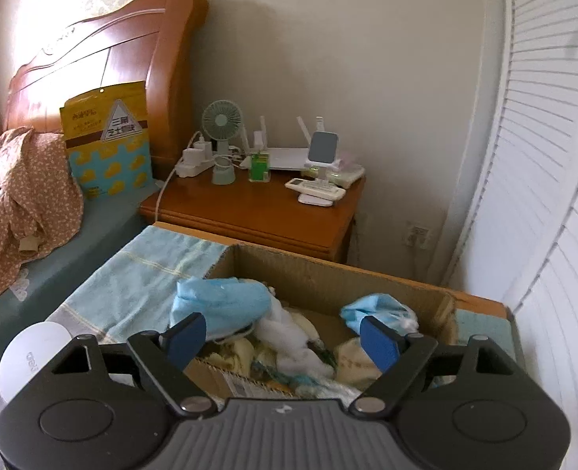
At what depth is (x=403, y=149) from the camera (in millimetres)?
766

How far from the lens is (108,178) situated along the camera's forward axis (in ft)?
2.303

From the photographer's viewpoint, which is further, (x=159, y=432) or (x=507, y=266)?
(x=507, y=266)

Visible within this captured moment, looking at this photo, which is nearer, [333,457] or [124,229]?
[333,457]

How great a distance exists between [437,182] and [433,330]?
0.642 meters

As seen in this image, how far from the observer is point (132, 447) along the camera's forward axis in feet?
0.125

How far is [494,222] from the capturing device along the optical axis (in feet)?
1.799

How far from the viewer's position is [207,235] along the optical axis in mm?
437

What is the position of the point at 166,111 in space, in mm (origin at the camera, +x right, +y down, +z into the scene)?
(-336, -345, 716)

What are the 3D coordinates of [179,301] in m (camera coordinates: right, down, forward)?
(-0.077, 0.046, 0.195)

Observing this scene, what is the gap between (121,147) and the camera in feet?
2.264

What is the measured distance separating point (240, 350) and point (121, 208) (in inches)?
24.19

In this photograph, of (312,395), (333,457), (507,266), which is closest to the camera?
(333,457)

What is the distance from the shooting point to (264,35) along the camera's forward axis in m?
0.719

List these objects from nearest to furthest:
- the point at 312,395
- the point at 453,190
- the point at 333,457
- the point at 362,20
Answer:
the point at 333,457, the point at 312,395, the point at 362,20, the point at 453,190

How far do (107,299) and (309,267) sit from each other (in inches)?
10.25

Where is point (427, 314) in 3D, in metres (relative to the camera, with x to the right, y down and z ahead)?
(0.136, 0.076, 0.259)

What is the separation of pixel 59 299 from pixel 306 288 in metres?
0.559

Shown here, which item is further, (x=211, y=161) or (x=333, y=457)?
(x=211, y=161)

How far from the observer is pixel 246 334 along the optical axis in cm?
24.5

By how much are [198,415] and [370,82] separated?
0.830 meters

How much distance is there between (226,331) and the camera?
0.709 feet

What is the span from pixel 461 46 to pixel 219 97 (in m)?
0.741
